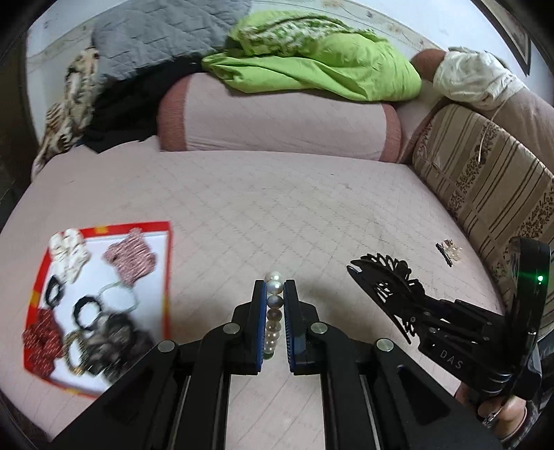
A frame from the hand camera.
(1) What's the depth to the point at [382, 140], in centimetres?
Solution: 60.2 cm
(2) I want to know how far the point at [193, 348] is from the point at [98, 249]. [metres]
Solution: 0.332 m
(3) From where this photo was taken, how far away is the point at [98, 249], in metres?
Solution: 0.266 m
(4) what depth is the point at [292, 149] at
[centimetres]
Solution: 59.1 cm
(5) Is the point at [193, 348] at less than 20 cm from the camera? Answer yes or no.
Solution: Yes
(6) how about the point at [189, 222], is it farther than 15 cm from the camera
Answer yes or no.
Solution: Yes
